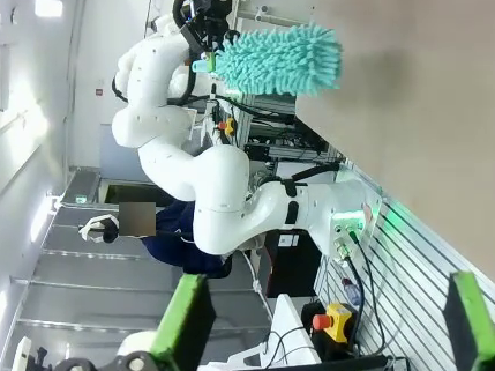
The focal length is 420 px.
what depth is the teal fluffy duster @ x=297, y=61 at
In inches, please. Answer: 23.2 inches.
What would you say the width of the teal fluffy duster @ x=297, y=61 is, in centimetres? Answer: 9.6 centimetres.
